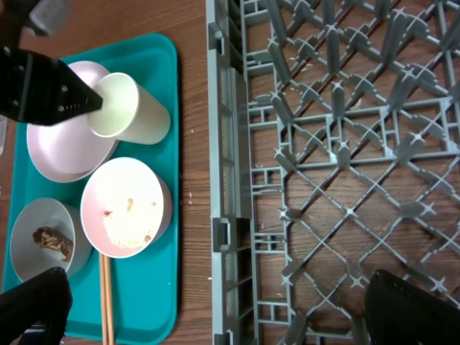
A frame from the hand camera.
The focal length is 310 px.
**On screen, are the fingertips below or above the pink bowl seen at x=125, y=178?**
below

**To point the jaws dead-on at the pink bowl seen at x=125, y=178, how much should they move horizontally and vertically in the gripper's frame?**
left by 12.0 cm; down by 10.3 cm

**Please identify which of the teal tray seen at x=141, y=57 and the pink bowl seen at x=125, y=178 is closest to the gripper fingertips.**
pink bowl

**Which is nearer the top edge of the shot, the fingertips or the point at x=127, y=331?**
the fingertips

